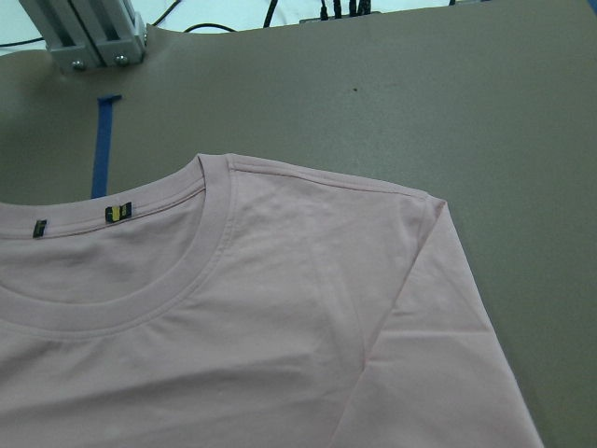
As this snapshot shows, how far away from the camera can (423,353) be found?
0.238m

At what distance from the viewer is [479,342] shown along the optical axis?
240 millimetres

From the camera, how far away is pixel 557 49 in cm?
33.9

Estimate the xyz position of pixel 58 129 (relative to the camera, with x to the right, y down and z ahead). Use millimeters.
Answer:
(-176, -68, 314)

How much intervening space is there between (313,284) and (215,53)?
0.207 m

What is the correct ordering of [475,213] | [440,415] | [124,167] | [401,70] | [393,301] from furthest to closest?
1. [401,70]
2. [124,167]
3. [475,213]
4. [393,301]
5. [440,415]

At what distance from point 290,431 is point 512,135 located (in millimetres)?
242

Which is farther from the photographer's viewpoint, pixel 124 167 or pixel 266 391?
pixel 124 167

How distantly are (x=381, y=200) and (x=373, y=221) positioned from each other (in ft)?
0.055

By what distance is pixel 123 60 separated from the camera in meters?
0.330

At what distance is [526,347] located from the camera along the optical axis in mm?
238

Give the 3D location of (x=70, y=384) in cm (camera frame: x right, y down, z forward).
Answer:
(-12.5, 8.8, 23.4)

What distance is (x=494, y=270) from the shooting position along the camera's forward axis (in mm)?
258

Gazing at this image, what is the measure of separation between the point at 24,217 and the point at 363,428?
0.246 meters

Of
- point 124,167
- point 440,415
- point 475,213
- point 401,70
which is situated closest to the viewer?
point 440,415

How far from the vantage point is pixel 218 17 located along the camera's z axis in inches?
20.47

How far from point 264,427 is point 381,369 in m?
0.069

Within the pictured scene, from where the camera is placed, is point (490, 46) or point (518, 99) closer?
point (518, 99)

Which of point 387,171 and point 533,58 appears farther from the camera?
point 533,58

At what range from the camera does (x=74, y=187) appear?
0.292m

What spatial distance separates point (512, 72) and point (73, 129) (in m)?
0.331

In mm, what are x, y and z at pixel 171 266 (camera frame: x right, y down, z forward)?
(-79, 27, 264)

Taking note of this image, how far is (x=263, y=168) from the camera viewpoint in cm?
29.5
